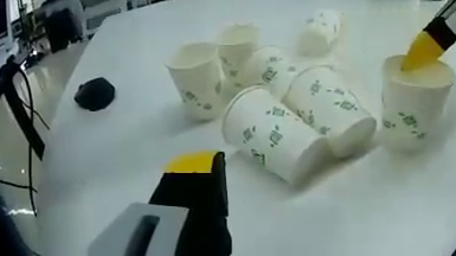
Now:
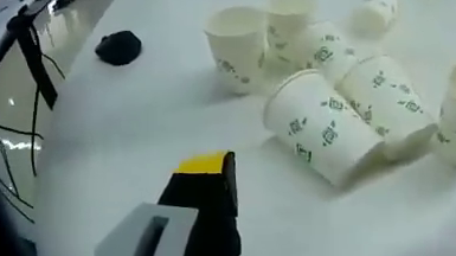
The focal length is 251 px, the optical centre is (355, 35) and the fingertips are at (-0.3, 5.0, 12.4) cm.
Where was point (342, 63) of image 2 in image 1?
[285, 79]
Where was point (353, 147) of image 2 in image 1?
[297, 144]
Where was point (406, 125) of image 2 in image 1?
[344, 121]
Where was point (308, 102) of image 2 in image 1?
[255, 113]
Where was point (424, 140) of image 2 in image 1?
[368, 133]
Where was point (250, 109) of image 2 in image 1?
[214, 132]
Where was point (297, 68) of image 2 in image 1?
[246, 87]
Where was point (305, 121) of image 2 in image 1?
[254, 128]
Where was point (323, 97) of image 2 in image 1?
[268, 107]
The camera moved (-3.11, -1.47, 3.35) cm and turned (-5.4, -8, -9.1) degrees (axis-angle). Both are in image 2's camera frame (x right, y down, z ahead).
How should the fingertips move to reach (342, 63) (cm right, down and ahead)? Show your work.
Same point in image 1: (285, 79)
Lens distortion: too large to triangulate
Estimated depth ≈ 25.0 cm
Right of the camera = (x - centre x) × depth / focal length = (342 - 355) × 25.0 / 251 = -1.3 cm
Down from the camera = (y - centre y) × depth / focal length = (63 - 35) × 25.0 / 251 = 2.8 cm
From the fingertips = (right, down, depth) - fingertips = (-1.3, 2.8, 25.0) - (-0.3, 5.0, 12.4) = (-1.0, -2.2, 12.6) cm
Would closing now pinch that exact spot? no
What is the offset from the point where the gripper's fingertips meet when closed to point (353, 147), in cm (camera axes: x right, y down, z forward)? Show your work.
Same point in image 1: (297, 144)
Lens distortion: large, but it has little effect on this depth
With the camera's turn undone = (297, 144) rotated by (5.4, 8, 9.1) degrees = (321, 108)
Shift in y = 108 - 147 = -39 px
Pixels from centre = 108 - 35 = 73 px
Depth = (focal length × move down - pixels from centre × move ahead) / shift = (251 × (-1.47) - 73 × 3.35) / (-39) = (-368.97 - 244.55) / (-39) = -613.52 / (-39) = 15.7 cm
Right of the camera ≈ -0.1 cm
Down from the camera ≈ 7.5 cm
From the fingertips = (right, down, depth) - fingertips = (-0.1, 7.5, 15.7) - (-0.3, 5.0, 12.4) = (0.2, 2.5, 3.3) cm
Would closing now pinch that exact spot? no
